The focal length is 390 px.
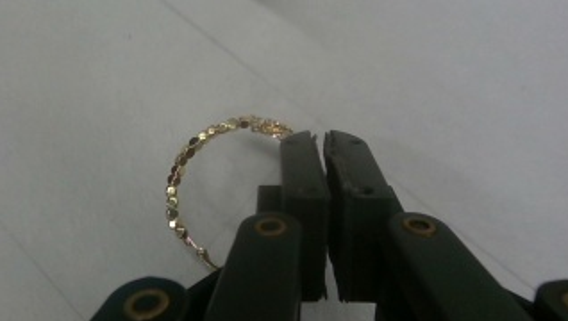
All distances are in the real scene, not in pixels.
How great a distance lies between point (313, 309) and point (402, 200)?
4.2 cm

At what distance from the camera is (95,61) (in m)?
0.139

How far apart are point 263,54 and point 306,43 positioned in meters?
0.015

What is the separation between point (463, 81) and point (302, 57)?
0.178 feet

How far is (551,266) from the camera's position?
0.369 ft

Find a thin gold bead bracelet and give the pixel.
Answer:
[184,179]

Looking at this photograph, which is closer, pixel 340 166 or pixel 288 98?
pixel 340 166

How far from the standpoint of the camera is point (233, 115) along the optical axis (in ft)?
0.425

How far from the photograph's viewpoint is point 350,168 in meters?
0.084

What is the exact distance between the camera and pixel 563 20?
13.0 centimetres

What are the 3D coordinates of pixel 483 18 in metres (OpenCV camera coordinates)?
(0.069, -0.049, 0.132)

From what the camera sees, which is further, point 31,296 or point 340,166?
point 31,296

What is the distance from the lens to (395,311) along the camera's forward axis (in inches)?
2.68

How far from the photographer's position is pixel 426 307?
0.180 ft

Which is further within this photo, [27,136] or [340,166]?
[27,136]

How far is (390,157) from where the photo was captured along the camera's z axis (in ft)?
0.404

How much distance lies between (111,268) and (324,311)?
0.217 ft

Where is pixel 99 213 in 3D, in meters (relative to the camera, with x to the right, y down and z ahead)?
(-0.059, 0.017, 0.126)
